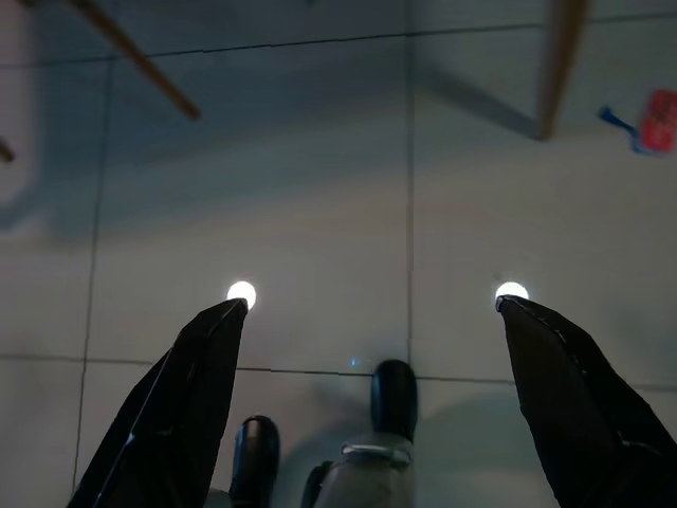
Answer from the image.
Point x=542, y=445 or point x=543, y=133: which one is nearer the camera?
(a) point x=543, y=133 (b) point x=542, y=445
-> (b)
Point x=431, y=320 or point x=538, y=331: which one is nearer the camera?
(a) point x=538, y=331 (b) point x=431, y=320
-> (a)
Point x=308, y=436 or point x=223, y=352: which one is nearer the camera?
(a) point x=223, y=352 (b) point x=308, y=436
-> (a)
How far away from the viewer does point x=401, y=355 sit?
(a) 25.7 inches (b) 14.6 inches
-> (a)
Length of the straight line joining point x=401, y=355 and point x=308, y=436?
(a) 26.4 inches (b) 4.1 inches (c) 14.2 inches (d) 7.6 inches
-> (d)
